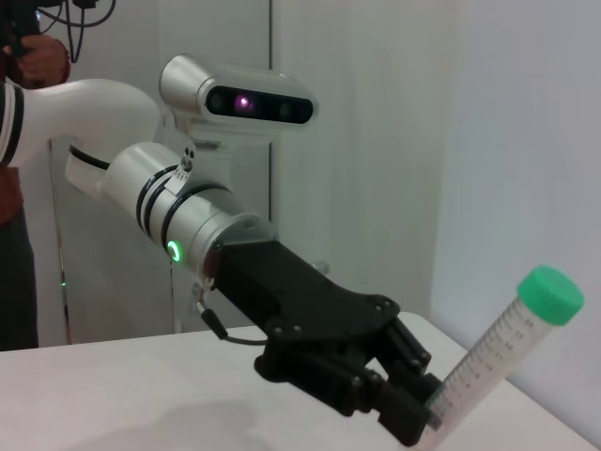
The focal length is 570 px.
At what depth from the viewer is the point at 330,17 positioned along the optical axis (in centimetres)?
163.5

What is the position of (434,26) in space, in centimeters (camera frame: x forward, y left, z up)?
(114.9, -25.6, 40.2)

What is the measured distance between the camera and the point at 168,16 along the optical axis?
2.029 meters

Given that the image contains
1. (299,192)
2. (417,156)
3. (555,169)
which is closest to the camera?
(555,169)

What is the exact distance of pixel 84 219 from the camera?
7.020 ft

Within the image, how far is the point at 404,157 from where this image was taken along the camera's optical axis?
1263 mm

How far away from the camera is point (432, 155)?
1.157 metres

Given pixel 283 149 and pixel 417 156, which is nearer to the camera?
pixel 417 156

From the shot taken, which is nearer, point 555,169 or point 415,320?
point 555,169

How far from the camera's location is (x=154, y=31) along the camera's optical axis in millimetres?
2032

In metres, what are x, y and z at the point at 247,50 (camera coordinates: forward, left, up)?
(2.113, 0.219, 0.654)

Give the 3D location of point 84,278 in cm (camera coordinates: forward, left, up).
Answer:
(220.8, 85.8, -19.9)

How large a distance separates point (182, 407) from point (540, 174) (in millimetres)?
461

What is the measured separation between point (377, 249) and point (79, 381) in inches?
35.43

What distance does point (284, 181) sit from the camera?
2.113 meters

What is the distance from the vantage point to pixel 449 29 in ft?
3.605

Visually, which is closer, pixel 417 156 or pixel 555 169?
pixel 555 169

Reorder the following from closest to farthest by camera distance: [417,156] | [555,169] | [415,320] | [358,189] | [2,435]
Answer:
[2,435] → [555,169] → [415,320] → [417,156] → [358,189]

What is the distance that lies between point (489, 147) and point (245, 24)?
1575mm

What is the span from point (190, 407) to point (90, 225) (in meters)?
1.718

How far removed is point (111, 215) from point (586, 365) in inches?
74.04

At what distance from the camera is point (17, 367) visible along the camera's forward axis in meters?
0.649

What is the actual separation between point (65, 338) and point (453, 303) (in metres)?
1.943
